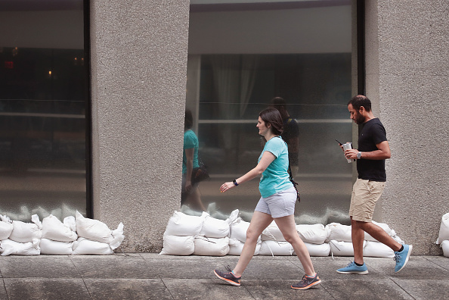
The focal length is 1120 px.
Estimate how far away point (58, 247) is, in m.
12.782
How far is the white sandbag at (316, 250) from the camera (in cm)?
1367.1
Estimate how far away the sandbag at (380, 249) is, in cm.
1371.7
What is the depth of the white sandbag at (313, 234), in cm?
1363.2
